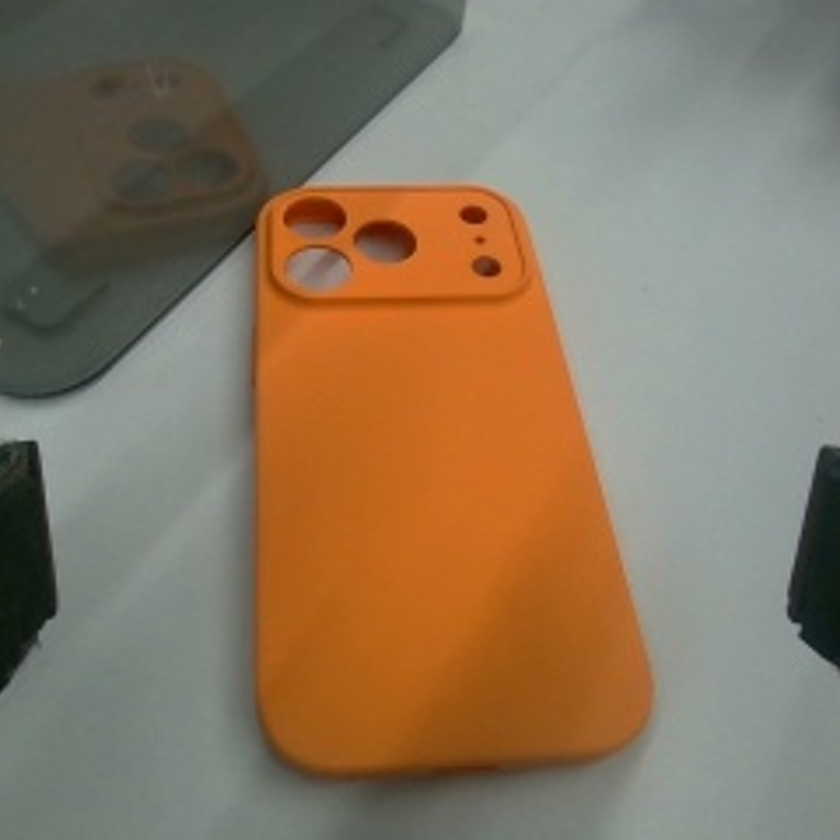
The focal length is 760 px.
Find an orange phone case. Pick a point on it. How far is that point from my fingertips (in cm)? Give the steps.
Where the fingertips would meet: at (418, 471), depth ≈ 11.4 cm
Orange phone case: at (453, 656), depth ≈ 14.4 cm
Forward = object depth − fingertip depth = 14.4 − 11.4 = 3.0 cm
Right of the fingertips ≈ 0.9 cm
Down from the fingertips ≈ 3.7 cm
Distance = √(forward² + right² + down²) = √(3.0² + 0.9² + 3.7²) = 4.8 cm
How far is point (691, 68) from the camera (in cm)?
28.3
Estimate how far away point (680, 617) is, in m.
0.163
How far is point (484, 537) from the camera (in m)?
0.158
